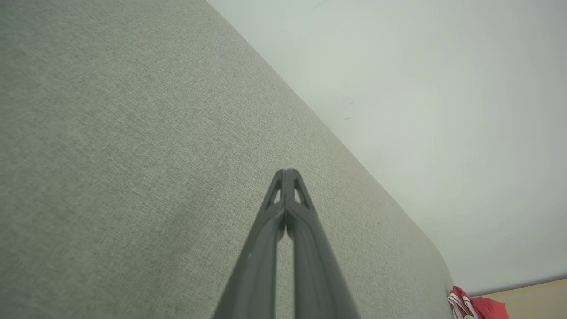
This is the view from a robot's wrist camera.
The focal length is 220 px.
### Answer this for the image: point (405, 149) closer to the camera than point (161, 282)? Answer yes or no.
No.

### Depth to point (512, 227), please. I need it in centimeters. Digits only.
74.2

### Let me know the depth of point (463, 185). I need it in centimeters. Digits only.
67.2

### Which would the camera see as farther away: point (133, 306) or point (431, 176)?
point (431, 176)

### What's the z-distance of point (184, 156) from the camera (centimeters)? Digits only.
16.9

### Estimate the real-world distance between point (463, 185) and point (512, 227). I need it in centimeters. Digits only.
32.1

